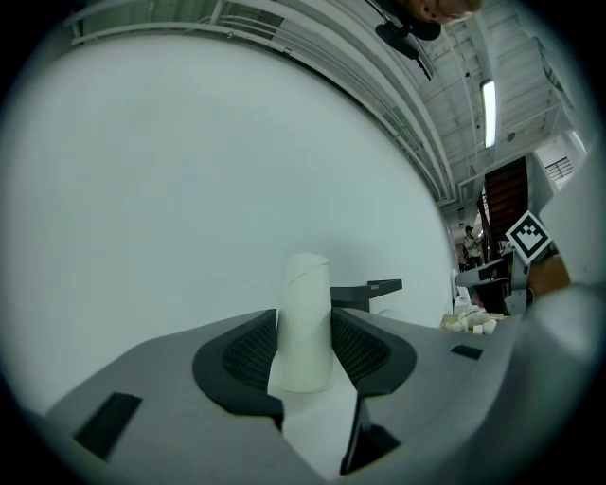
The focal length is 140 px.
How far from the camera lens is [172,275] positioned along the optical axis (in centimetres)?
15.1

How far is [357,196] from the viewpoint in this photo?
43.5cm

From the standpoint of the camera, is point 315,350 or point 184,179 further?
point 184,179

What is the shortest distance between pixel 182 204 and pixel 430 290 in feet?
3.872

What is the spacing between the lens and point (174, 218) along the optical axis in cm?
16.8

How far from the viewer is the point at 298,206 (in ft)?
0.963

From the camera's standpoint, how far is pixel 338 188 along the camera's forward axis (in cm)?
38.8

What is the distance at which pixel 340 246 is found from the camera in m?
0.327

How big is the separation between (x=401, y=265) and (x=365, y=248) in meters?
0.247

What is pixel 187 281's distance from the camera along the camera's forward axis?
0.526 feet

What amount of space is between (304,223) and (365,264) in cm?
20.4

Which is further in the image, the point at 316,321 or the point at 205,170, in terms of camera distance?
the point at 205,170

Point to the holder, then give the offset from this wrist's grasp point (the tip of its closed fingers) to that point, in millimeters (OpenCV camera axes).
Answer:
(370,291), offset (87, 18, 74)

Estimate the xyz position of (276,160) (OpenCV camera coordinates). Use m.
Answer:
(-0.060, -0.182, 0.298)

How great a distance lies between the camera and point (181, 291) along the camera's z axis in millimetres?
152

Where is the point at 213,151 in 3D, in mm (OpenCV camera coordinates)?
(-173, -173, 223)

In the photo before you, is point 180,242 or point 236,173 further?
point 236,173

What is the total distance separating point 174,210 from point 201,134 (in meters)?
0.177
